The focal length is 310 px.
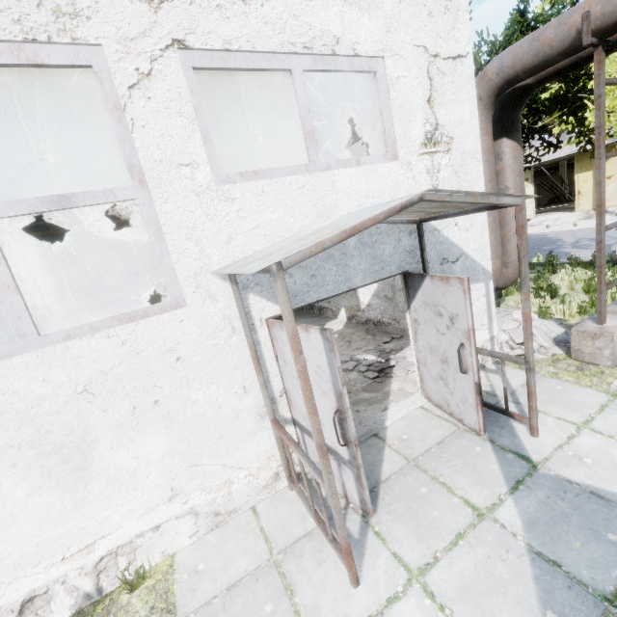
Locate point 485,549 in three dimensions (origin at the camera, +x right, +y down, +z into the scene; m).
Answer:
(1.65, 2.25, 2.88)

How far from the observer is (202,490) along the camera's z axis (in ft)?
12.0

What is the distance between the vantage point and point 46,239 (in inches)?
663

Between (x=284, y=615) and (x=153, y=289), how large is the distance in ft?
32.1

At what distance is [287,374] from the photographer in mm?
3812

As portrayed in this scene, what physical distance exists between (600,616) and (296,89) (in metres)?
5.60

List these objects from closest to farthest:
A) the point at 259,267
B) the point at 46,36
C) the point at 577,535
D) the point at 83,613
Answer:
the point at 259,267 < the point at 46,36 < the point at 577,535 < the point at 83,613

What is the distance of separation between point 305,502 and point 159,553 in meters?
1.74

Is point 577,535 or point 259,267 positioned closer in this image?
point 259,267

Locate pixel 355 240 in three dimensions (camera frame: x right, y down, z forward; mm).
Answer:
(645, -937, 4254)

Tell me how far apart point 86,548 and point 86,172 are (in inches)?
475

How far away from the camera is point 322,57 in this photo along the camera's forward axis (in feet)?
12.5

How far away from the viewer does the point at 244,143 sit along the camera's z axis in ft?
38.6

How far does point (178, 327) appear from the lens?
11.0ft

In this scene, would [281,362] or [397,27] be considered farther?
[397,27]

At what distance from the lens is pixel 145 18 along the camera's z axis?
292cm

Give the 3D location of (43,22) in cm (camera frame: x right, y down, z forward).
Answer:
(-223, -241, 260)

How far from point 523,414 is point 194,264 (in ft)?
16.2

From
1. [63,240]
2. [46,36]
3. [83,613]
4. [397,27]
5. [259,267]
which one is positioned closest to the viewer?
[259,267]

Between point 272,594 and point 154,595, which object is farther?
point 154,595

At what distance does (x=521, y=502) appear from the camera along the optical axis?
127 inches

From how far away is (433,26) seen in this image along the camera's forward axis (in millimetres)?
4477

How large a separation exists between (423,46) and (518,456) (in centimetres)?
570
